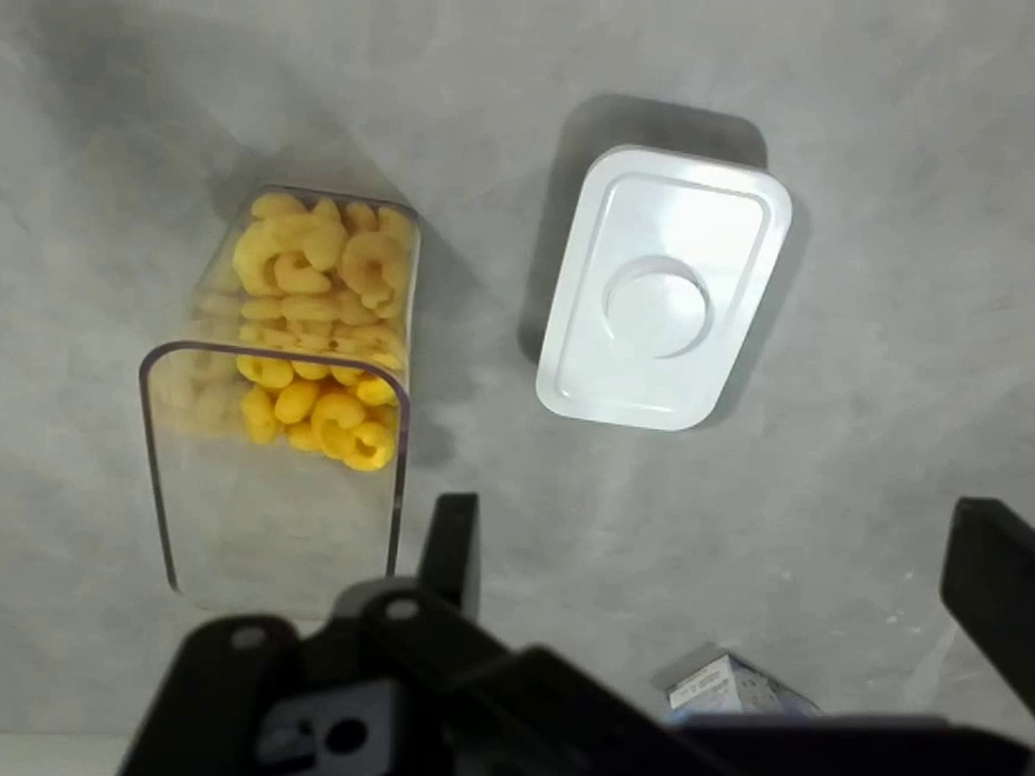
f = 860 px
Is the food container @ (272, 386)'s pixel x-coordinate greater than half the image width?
No
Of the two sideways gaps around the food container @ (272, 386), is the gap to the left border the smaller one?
Yes
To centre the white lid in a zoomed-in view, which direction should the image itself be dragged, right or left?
Left
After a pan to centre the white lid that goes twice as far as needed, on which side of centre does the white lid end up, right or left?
Left
